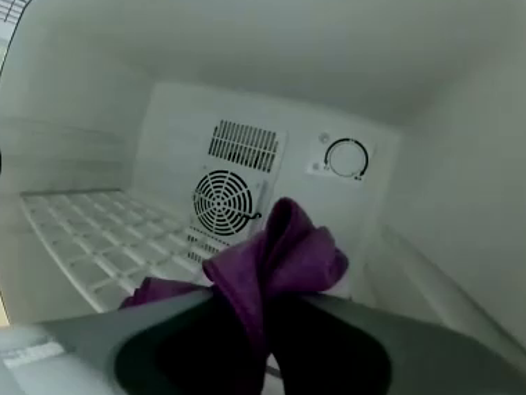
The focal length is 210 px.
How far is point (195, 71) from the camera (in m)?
0.213
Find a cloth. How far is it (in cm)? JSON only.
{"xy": [278, 258], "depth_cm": 9.8}
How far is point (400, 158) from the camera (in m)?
0.177
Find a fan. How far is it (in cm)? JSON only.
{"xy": [224, 200], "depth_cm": 24.5}
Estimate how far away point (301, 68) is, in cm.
14.7
